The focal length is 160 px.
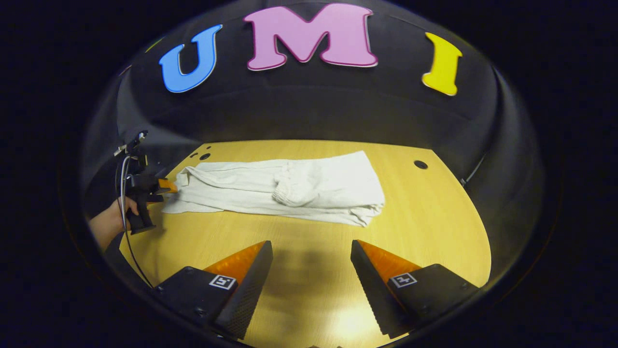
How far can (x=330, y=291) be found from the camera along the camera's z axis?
0.186m

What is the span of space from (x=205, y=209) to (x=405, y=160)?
651mm

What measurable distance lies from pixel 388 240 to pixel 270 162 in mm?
401

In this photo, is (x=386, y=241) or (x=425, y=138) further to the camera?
(x=425, y=138)

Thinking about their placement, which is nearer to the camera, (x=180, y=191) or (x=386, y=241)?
(x=386, y=241)

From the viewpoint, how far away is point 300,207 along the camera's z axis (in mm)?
320

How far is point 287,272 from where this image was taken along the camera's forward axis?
0.220 m

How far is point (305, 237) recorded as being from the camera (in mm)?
280

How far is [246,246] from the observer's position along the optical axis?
26.1 centimetres

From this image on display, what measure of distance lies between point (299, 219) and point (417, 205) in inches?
11.69

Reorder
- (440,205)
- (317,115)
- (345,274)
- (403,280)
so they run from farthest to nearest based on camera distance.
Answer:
(317,115) > (440,205) > (345,274) > (403,280)

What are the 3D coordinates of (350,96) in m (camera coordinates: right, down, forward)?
(0.123, -0.276, 0.395)

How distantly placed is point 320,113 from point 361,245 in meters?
0.455

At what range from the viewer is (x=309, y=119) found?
0.487 meters

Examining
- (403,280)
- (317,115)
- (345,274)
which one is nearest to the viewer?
(403,280)

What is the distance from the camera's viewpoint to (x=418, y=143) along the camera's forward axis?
50.9 centimetres

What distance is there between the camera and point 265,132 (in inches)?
21.67

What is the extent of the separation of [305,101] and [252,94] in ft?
0.583

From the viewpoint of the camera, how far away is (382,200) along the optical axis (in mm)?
290

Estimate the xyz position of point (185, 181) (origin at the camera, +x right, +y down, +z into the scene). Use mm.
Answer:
(-434, 12, 408)

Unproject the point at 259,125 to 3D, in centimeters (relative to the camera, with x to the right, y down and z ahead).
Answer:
(-18.8, -22.0, 52.5)

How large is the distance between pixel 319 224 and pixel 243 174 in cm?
28.1

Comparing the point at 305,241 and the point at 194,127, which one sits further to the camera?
the point at 194,127
